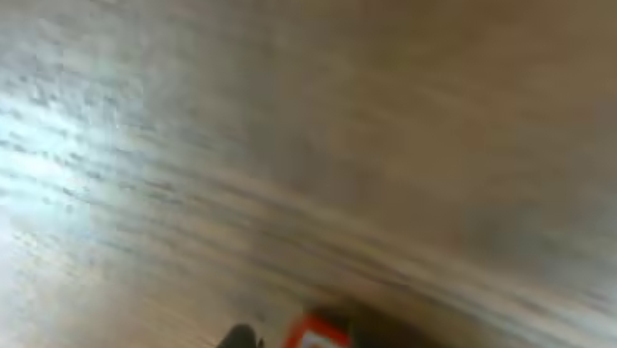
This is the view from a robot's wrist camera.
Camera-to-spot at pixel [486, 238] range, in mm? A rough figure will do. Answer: About 112 millimeters.
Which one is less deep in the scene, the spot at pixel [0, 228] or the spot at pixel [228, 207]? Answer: The spot at pixel [228, 207].
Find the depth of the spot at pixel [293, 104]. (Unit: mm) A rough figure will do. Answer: About 114 millimeters.
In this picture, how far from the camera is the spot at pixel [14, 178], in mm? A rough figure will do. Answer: About 149 millimeters.
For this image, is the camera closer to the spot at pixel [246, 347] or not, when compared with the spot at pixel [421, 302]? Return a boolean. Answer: True
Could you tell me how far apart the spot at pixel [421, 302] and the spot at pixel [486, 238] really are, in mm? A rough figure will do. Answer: About 22 millimeters.
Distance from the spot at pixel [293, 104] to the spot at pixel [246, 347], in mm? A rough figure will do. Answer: About 51 millimeters.
